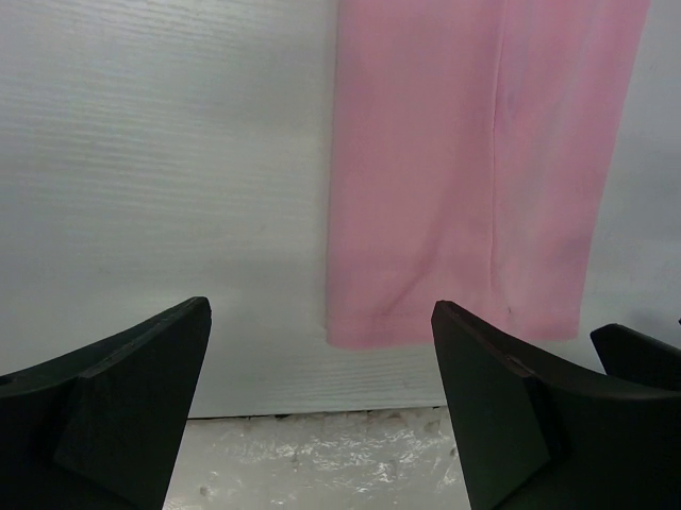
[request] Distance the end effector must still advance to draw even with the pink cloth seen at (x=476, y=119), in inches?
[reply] About 4.5 in.
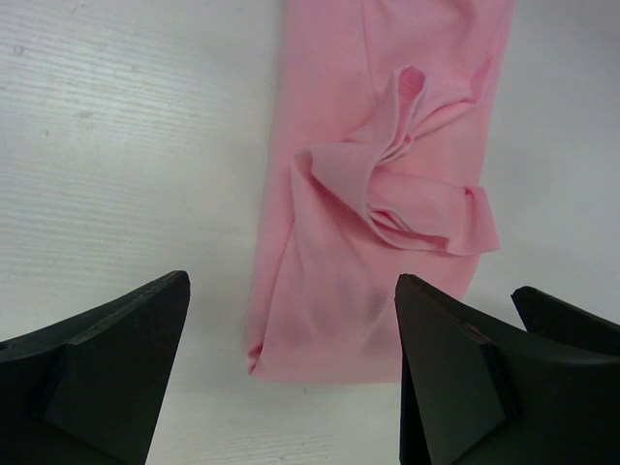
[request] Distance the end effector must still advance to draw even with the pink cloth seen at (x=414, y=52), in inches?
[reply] About 7.1 in.
